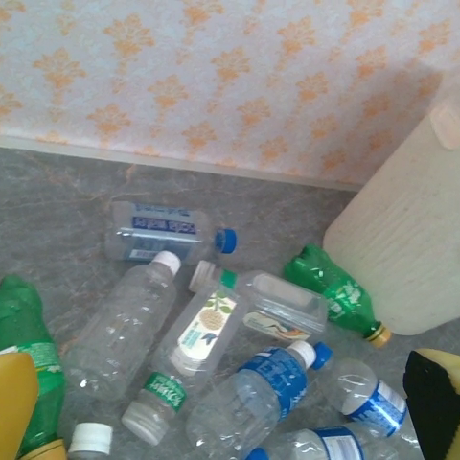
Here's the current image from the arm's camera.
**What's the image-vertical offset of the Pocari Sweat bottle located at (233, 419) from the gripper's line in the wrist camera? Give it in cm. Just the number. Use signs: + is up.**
-22.4

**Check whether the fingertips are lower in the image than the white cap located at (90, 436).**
no

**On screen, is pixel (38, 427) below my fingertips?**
yes

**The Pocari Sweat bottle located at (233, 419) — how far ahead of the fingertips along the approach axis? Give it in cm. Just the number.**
15.8

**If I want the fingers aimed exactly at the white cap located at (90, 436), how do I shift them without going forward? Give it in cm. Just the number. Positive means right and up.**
-9.8, -19.8

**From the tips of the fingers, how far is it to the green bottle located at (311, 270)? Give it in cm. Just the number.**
42.6

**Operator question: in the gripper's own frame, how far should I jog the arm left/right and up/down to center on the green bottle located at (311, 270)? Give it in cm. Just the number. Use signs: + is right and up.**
12.4, -19.3

